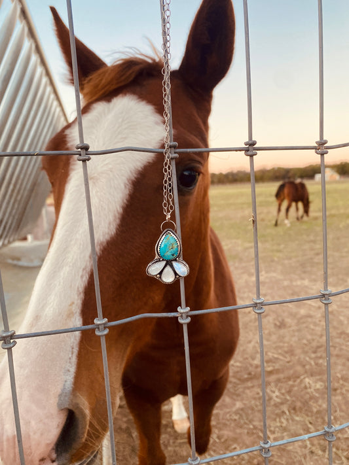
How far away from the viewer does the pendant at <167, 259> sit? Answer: 27.4 cm
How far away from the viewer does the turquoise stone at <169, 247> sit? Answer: 27.4 cm
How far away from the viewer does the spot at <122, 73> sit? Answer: 35.8 cm
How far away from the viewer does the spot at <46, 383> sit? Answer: 26.8 cm
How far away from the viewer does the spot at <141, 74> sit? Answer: 36.9 cm
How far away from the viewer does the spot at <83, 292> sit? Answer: 28.7 cm
